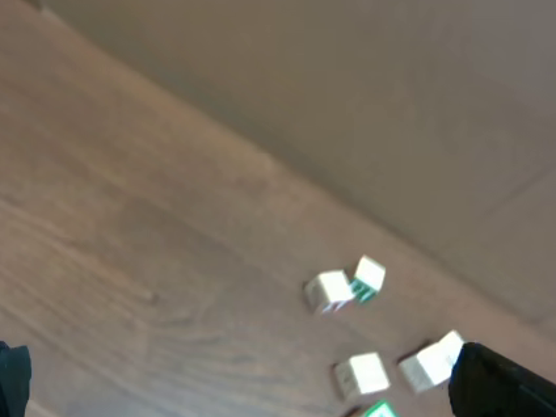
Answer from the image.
Judging by depth only, is point (x=300, y=105) nearer to the viewer than point (x=62, y=117)? -> Nope.
In this picture, how far from the camera is point (x=165, y=349), in meters? -> 0.339 m.
Distance of point (x=62, y=117) relative to point (x=555, y=273), in meters? -> 0.577 m.
Point (x=443, y=247) vs point (x=78, y=213): is the first one nearer the camera? -> Nope.
